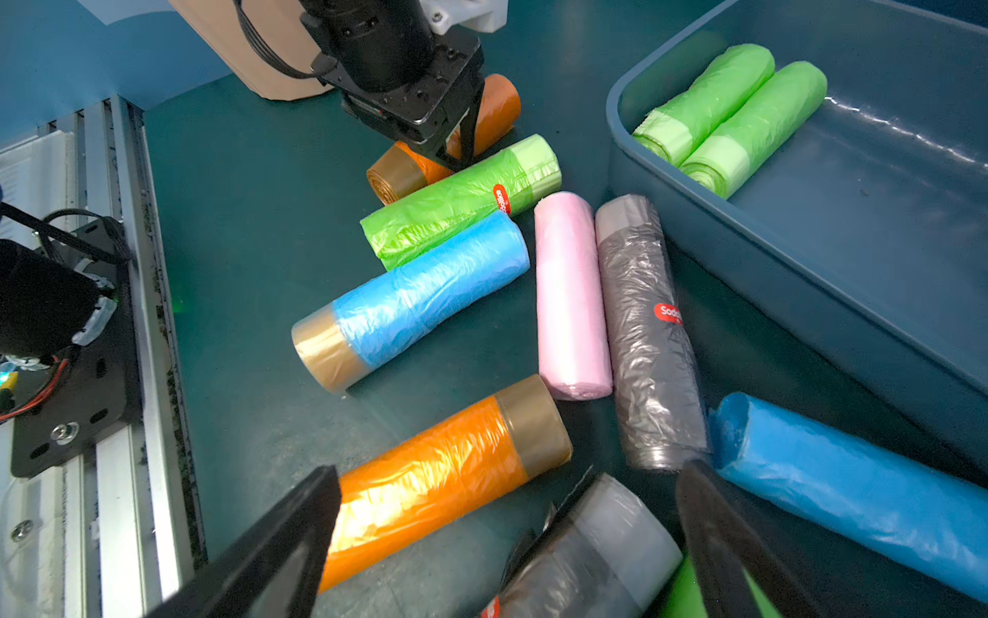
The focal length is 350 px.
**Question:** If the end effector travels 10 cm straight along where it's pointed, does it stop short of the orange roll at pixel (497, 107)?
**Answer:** Yes

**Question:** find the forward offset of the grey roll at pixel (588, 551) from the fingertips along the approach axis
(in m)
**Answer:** 0.027 m

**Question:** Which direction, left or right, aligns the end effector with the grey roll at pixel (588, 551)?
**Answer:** Right

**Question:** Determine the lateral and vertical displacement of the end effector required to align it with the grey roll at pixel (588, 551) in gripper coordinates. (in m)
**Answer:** Right: 0.036 m, then down: 0.072 m

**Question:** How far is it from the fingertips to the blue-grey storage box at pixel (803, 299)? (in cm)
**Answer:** 19.7 cm

